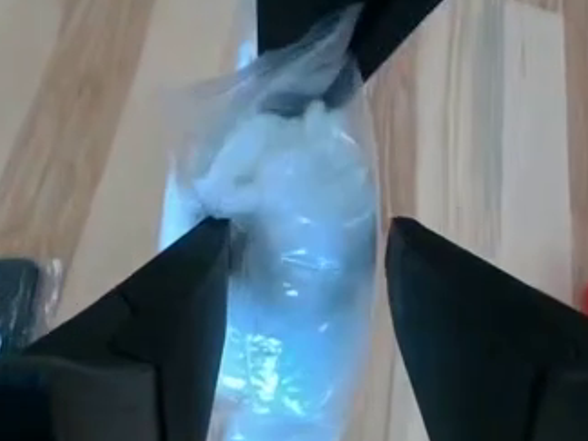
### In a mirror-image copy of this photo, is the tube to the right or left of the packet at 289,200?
right

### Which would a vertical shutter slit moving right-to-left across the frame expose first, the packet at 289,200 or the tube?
the packet

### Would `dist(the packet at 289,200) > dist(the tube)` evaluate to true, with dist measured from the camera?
no

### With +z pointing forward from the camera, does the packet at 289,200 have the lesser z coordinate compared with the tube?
yes

